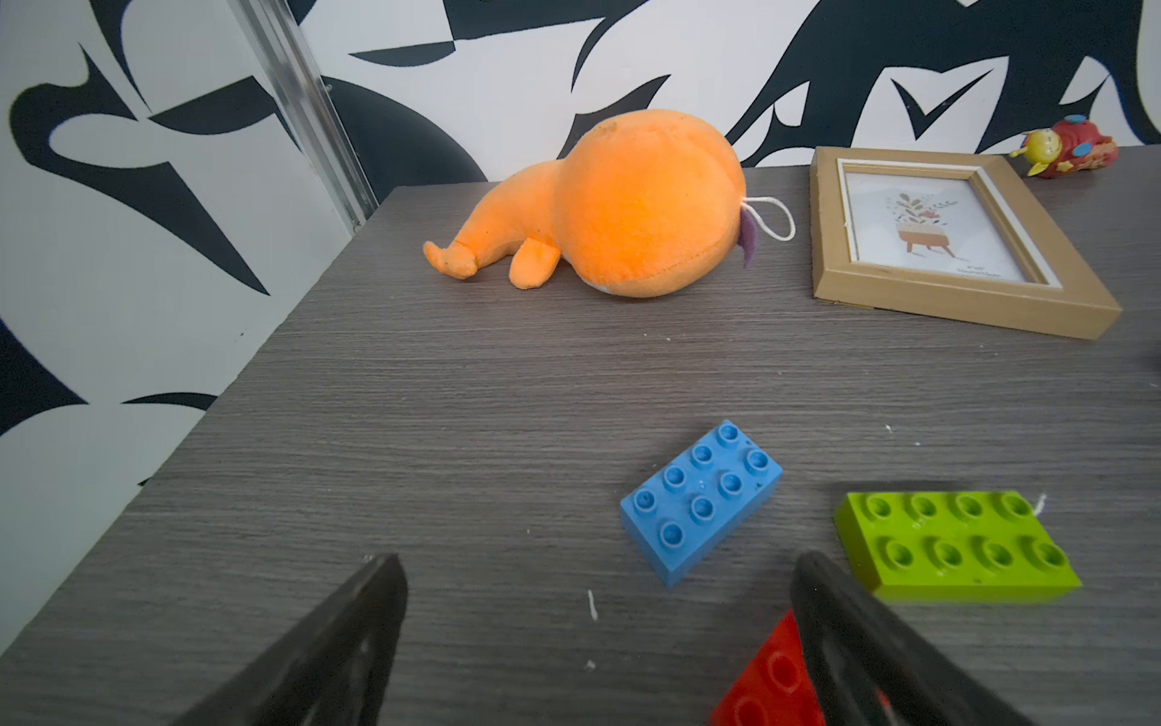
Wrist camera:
The length of the blue brick at <699, 497> is about 6.5 cm.
